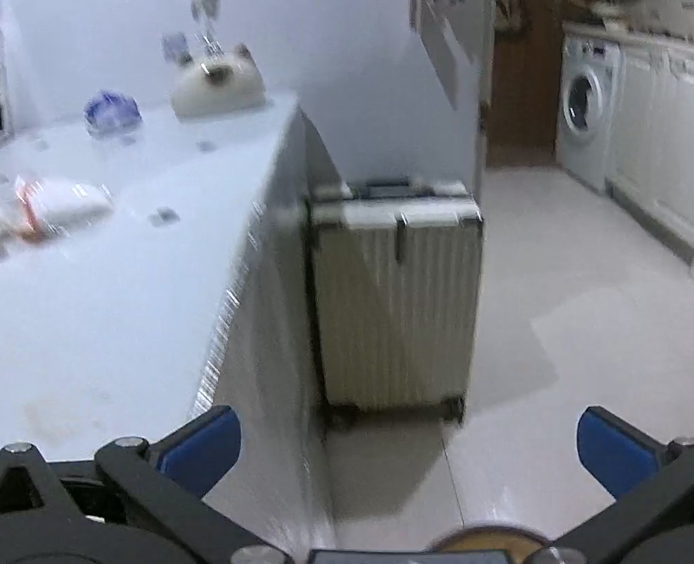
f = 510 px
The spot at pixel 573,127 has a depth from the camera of 263.4 cm.
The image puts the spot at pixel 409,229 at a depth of 95.5 cm.
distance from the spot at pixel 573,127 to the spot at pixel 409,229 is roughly 219.3 cm
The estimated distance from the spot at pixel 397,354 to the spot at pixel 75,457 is 93.0 cm.
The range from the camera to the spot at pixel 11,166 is 74.1 cm.
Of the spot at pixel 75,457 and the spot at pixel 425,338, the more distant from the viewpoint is the spot at pixel 425,338.
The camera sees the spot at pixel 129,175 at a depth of 59.7 cm.
